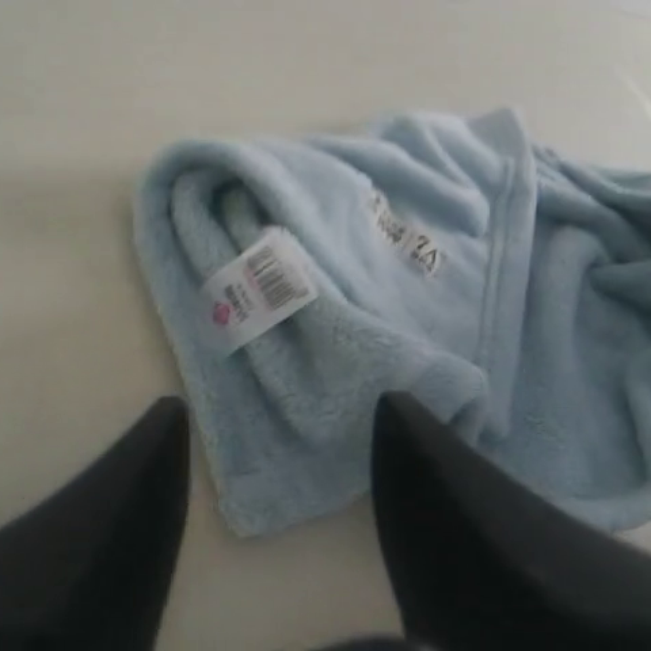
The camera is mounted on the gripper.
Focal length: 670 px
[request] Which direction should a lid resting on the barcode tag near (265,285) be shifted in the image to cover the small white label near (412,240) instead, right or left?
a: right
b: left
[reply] a
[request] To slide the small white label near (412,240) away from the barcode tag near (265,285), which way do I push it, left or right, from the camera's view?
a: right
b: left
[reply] a
